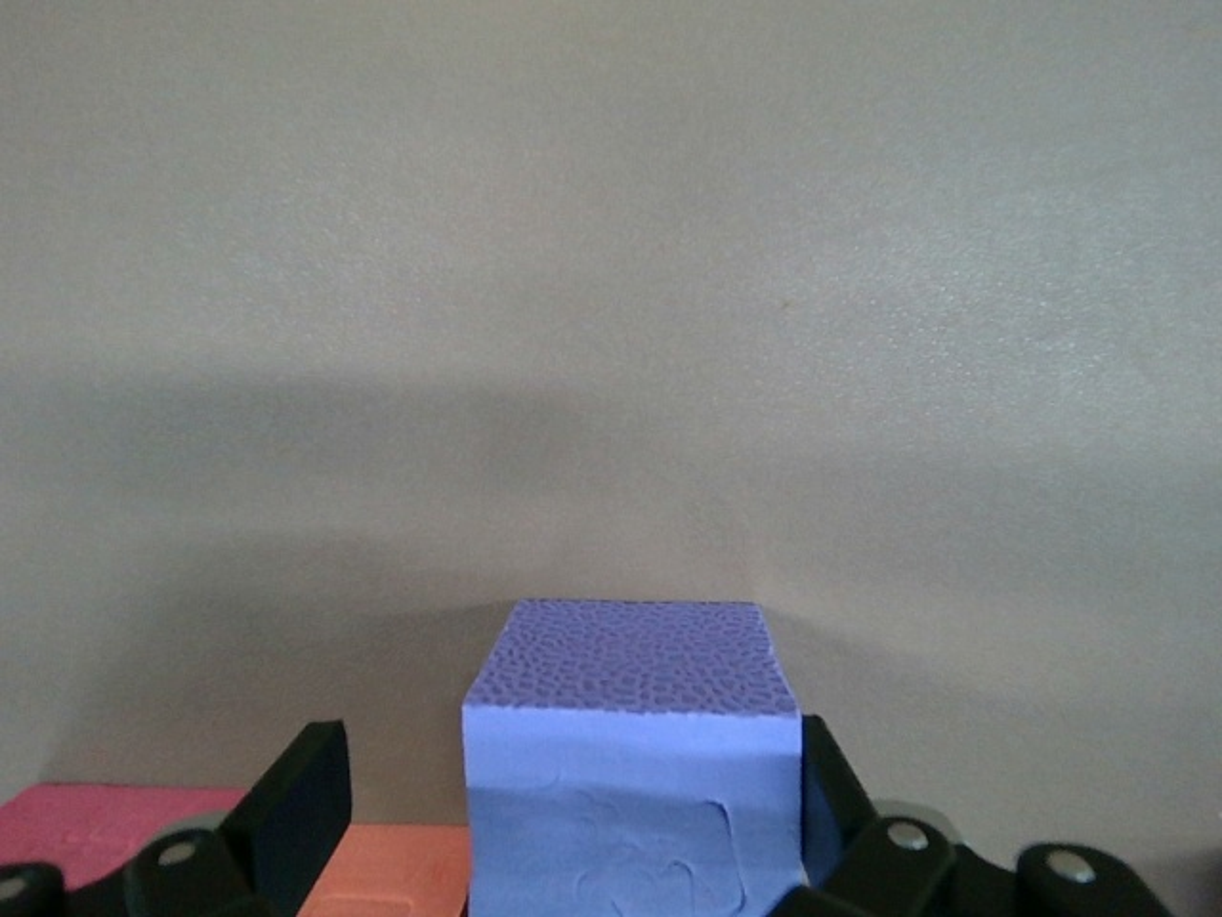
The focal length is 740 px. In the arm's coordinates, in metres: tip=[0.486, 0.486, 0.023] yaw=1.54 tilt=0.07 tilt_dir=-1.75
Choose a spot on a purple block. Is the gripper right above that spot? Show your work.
Purple block: pixel (632, 767)
Where the gripper would land: (566, 730)
Offset right in the picture: about 0.017 m
Offset up in the picture: about 0.012 m (as if seen from straight overhead; perspective puts the point's pixel below the landing spot)
Picture right, in the arm's axes = (cos(yaw), sin(yaw)) = (cos(1.54), sin(1.54)) = (0.031, 1.000)
Picture up, in the arm's axes = (-sin(yaw), cos(yaw)) = (-1.000, 0.031)
Move = offset right * picture right + offset up * picture up = 0.017 * (0.031, 1.000) + 0.012 * (-1.000, 0.031) = (-0.011, 0.017) m
New position = tip + move = (0.486, 0.486) + (-0.011, 0.017) = (0.475, 0.503) m
Distance to move = sqrt((-0.011)^2 + 0.017^2) = 0.02025 m
Lined up (within 0.02 m)? 0.02025 >= 0.02, so no
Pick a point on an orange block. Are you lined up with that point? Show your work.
Orange block: pixel (394, 872)
Where the gripper would land: (566, 730)
Offset right in the picture: about -0.046 m
Offset up in the picture: about -0.045 m
Picture right, in the arm's axes = (cos(yaw), sin(yaw)) = (cos(1.54), sin(1.54)) = (0.031, 1.000)
Picture up, in the arm's axes = (-sin(yaw), cos(yaw)) = (-1.000, 0.031)
Move = offset right * picture right + offset up * picture up = -0.046 * (0.031, 1.000) + (-0.045) * (-1.000, 0.031) = (0.044, -0.047) m
New position = tip + move = (0.486, 0.486) + (0.044, -0.047) = (0.530, 0.439) m
Distance to move = sqrt(0.044^2 + (-0.047)^2) = 0.064 m
Lined up (within 0.02 m)? 0.064 >= 0.02, so no
